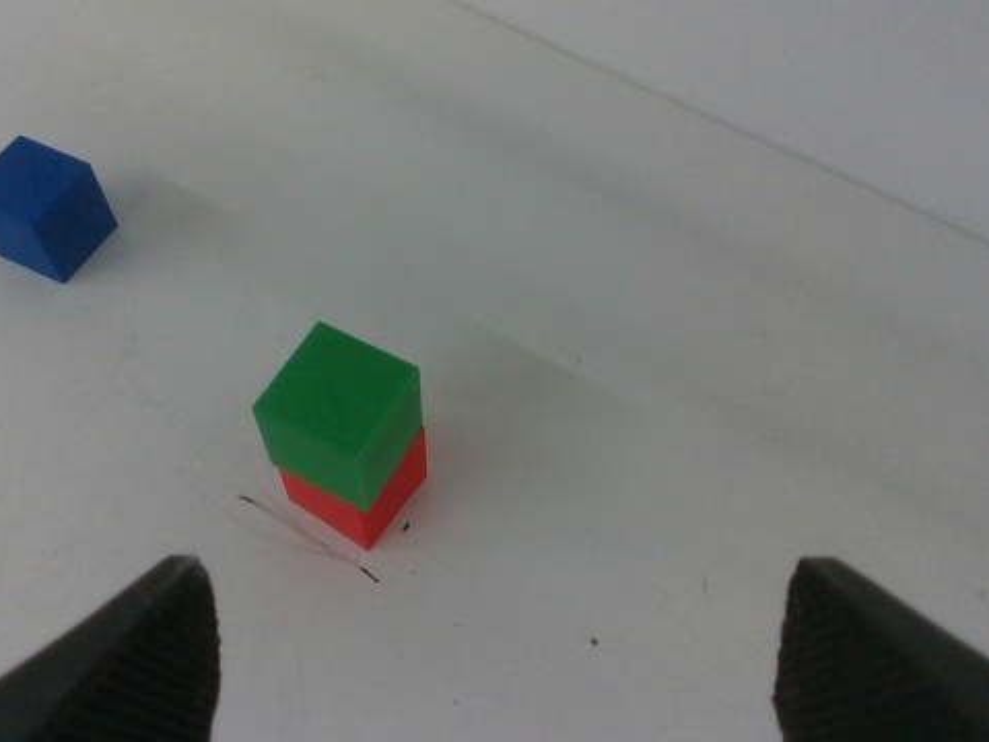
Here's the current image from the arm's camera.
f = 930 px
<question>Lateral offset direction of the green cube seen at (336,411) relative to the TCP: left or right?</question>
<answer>From what I can see, left.</answer>
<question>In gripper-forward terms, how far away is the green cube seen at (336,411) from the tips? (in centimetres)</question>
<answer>The green cube seen at (336,411): 25.0 centimetres.</answer>
